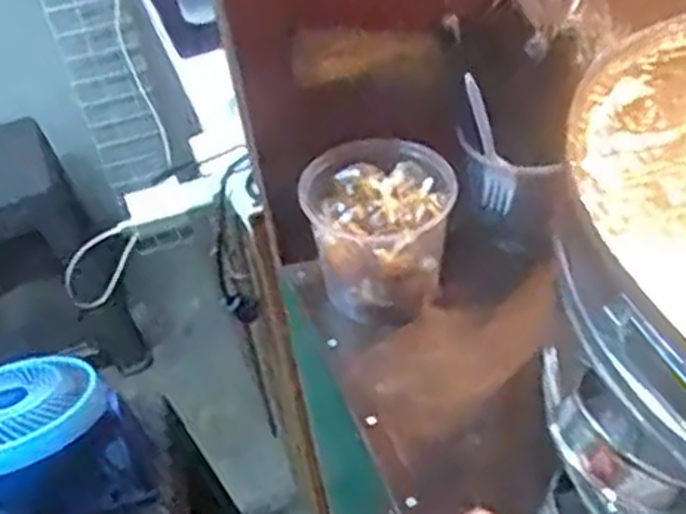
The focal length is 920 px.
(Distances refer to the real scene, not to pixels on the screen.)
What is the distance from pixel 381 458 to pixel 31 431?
537mm

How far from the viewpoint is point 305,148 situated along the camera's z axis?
0.757 meters

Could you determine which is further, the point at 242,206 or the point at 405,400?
the point at 242,206

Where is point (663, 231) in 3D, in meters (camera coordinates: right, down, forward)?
(0.152, -0.012, 0.429)

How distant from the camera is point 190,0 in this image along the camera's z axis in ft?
4.181

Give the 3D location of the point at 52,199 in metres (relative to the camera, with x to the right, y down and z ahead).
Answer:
(-0.555, -0.110, 1.797)

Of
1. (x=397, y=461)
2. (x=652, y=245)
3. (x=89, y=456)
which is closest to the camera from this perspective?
(x=652, y=245)

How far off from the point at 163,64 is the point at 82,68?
164 mm

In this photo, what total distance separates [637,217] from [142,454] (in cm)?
90.9

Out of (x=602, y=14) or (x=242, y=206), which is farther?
(x=242, y=206)

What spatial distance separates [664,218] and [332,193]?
0.333 m

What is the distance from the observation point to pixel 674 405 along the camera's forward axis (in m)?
0.402

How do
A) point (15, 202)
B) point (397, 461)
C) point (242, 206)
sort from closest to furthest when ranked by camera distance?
1. point (397, 461)
2. point (242, 206)
3. point (15, 202)

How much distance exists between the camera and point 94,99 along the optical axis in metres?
2.008

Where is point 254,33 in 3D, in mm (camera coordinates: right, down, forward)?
(-68, -171, 711)

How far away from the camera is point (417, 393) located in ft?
2.268

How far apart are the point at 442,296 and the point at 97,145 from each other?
1.537 metres

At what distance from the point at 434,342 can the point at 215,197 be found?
0.434m

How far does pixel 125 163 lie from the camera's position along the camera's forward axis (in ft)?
7.010

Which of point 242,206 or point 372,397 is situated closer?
point 372,397

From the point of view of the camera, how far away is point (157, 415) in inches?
51.98

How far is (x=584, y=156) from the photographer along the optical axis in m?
0.467

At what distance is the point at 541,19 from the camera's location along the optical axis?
68.4cm
